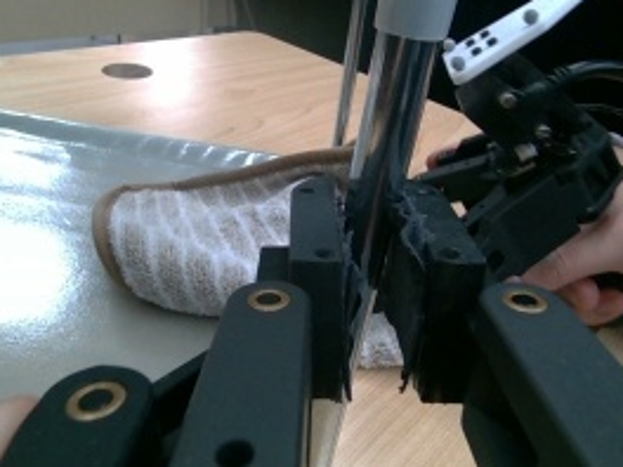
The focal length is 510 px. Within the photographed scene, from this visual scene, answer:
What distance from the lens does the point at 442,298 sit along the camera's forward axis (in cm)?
7.9

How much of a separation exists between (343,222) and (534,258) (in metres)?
0.15

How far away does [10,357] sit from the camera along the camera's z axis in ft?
0.71

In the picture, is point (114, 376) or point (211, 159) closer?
point (114, 376)

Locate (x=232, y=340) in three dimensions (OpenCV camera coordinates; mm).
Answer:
(-10, 14, 66)

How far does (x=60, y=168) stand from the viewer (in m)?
0.34

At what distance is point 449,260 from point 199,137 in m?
0.36

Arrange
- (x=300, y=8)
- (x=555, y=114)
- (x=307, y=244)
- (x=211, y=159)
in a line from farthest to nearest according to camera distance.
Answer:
(x=300, y=8), (x=211, y=159), (x=555, y=114), (x=307, y=244)

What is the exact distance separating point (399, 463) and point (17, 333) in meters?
0.17

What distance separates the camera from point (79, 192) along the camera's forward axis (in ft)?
1.06

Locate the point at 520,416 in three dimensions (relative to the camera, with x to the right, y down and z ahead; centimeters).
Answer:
(2.5, 2.2, 6.2)

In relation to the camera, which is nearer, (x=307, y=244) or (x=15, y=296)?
(x=307, y=244)

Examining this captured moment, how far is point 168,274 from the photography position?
0.763 feet

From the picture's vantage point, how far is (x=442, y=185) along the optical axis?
264mm

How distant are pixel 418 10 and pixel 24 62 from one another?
524 mm

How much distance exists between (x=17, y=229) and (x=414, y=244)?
26.7 cm

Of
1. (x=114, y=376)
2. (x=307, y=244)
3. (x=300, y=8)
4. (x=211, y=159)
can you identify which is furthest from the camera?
(x=300, y=8)

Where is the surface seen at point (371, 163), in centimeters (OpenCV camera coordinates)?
(1.1, -1.3, 9.6)

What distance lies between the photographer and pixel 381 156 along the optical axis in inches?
3.74

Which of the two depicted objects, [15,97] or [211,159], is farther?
[15,97]

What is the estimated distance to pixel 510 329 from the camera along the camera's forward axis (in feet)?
0.23

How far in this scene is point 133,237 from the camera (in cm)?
23.6

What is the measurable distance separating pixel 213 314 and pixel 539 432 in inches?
7.83
